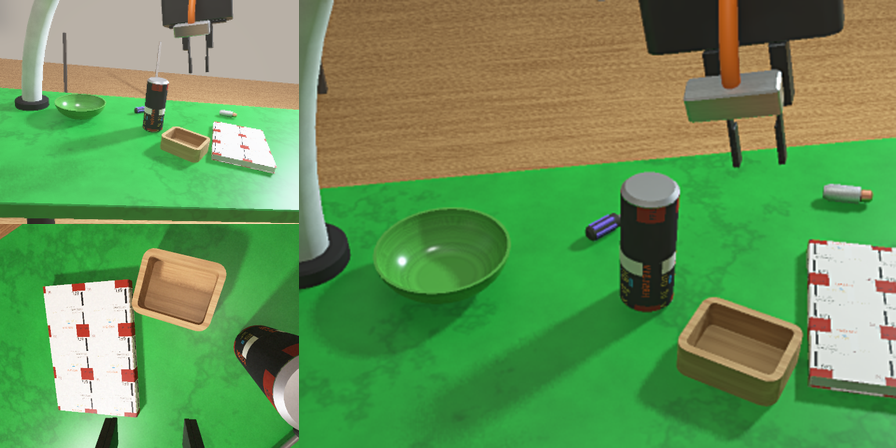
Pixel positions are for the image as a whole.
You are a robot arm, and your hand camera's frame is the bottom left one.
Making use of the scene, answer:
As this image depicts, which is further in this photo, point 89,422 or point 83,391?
point 89,422

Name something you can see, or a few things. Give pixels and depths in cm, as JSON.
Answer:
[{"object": "tray", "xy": [178, 289], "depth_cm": 23.6}, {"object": "book", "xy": [94, 347], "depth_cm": 26.7}]

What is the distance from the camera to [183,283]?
0.233m

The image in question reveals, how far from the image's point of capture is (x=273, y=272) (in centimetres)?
20.9

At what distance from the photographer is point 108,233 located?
25.0 cm

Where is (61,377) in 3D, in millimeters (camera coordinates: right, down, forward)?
(-136, 63, 289)

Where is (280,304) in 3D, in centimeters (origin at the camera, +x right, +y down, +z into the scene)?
(15.3, -3.7, 21.2)

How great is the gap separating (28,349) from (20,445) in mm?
192

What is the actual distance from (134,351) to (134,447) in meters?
0.159

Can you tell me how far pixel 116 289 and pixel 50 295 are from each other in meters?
0.104

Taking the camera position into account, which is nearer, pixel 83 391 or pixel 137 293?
pixel 137 293

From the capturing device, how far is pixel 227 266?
0.220 meters

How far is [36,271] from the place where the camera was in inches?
11.36

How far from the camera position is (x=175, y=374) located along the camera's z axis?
258 millimetres

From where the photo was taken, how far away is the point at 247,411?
0.241 m

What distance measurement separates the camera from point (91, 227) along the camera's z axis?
255mm

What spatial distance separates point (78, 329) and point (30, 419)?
20.7 centimetres
